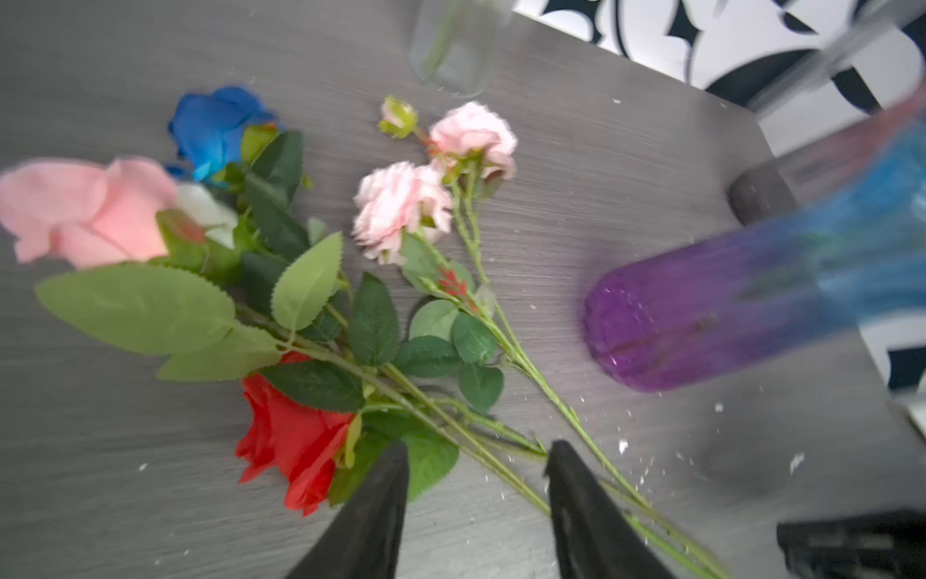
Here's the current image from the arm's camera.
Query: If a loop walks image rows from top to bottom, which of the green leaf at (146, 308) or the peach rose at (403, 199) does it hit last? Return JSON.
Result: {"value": "the green leaf"}
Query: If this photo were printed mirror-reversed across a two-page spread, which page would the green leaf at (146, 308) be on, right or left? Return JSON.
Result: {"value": "right"}
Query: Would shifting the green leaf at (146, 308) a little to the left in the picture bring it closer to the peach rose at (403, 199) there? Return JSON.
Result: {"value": "no"}
